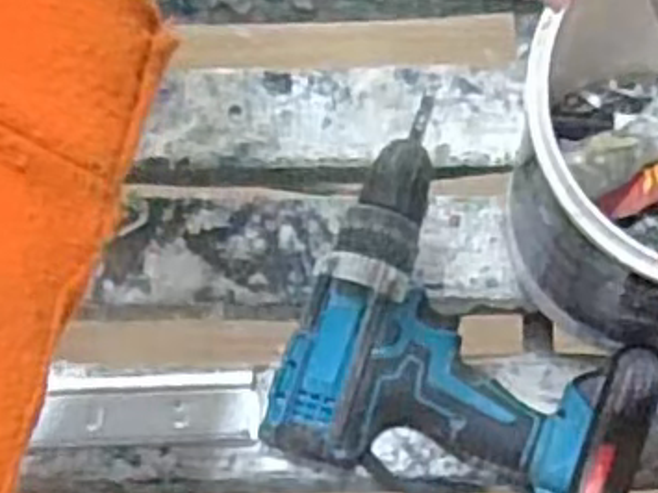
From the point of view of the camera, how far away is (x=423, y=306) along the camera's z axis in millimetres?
611

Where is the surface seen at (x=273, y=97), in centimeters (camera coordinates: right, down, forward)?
(-3.3, -9.3, 70.3)

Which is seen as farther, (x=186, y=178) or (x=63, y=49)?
(x=186, y=178)

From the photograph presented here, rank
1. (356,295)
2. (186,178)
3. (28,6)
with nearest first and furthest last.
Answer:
1. (28,6)
2. (356,295)
3. (186,178)

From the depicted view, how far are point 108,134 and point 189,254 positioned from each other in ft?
1.275

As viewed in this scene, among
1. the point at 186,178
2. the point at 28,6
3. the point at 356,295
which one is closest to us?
the point at 28,6

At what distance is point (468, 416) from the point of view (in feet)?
1.903

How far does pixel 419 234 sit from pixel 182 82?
0.186m

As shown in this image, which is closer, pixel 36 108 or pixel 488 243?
pixel 36 108

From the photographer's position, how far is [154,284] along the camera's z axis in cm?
67.3

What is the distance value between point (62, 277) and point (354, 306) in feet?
1.046

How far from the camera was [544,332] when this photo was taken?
0.671 meters

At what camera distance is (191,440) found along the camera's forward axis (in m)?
0.631

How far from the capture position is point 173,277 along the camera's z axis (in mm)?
672

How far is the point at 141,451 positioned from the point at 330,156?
21.5 cm

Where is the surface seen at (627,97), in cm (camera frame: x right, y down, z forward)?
(18.3, -9.1, 65.3)

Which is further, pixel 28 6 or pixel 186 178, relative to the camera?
pixel 186 178

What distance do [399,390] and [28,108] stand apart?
14.29 inches

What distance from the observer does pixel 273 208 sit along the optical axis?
0.679 m

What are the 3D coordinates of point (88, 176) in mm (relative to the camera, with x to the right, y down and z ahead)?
(-60, -17, 285)

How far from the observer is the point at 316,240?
66.7 centimetres

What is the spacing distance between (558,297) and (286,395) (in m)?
0.170

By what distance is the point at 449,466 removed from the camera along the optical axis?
2.022 ft
